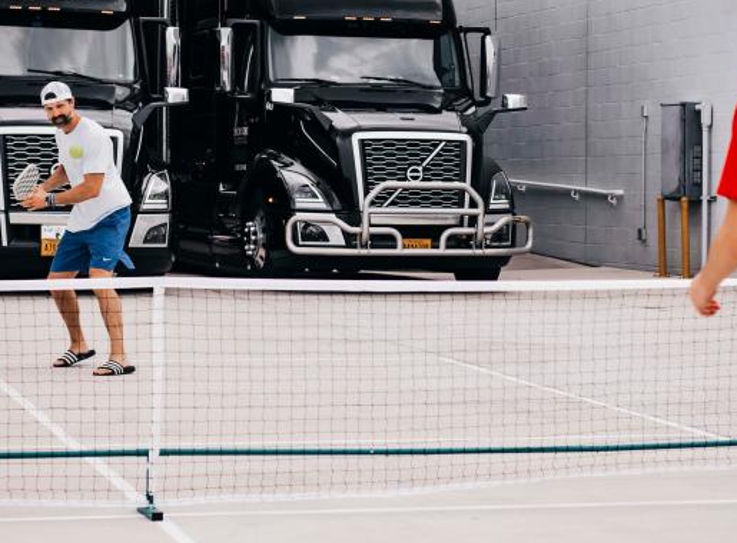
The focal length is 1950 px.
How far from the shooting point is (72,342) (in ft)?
43.8

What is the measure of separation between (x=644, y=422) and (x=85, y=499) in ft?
11.5

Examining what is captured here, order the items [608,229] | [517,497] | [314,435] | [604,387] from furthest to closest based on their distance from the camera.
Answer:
[608,229] → [604,387] → [314,435] → [517,497]

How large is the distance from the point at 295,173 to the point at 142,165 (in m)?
1.60

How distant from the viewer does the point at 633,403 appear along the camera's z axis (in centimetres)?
1155

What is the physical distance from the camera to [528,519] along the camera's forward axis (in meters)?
7.92

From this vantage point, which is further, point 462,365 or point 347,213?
point 347,213

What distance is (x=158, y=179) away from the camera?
20597 mm

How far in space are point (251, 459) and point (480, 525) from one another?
80.6 inches

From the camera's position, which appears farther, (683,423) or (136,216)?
(136,216)

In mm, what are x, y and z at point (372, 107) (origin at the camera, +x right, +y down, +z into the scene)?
(46, -1716, 20502)

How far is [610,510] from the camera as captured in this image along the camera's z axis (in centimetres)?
809

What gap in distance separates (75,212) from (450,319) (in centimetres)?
567

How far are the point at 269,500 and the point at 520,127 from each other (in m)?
20.3

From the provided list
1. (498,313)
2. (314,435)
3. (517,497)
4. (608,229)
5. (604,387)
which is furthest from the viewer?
(608,229)

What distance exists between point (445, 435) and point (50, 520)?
2736 millimetres

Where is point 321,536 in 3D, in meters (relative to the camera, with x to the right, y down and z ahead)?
(-0.18, 1.03, 7.57)

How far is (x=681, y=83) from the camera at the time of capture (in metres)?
23.4

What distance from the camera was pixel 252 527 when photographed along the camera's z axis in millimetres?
7763

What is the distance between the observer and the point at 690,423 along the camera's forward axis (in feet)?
34.7

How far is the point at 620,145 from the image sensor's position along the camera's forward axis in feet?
82.0

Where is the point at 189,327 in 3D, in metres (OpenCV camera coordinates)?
(-1.53, 0.48, 16.85)

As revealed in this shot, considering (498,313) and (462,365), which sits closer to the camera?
(462,365)
